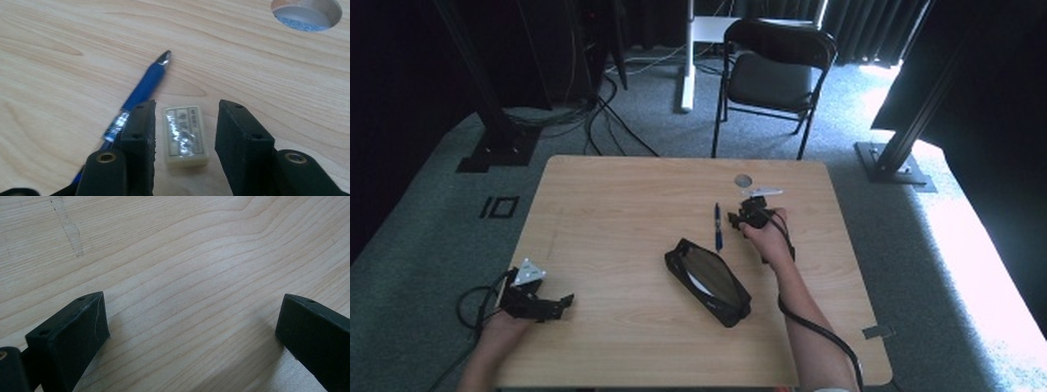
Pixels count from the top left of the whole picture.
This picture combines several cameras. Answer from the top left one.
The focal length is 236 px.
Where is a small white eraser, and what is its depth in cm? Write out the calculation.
Pixel: (183, 138)
Endpoints: (186, 106), (186, 166)
Size in the image = 166 − 106 = 60 px
True size ≈ 3.3 cm
Distance = focal length × true size / size in the image = 236 × 3.3 / 60 = 13.0 cm
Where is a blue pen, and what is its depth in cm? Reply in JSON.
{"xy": [143, 92], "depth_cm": 14.6}
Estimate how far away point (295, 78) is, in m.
0.151
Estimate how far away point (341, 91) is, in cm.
14.3
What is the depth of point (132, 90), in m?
0.148
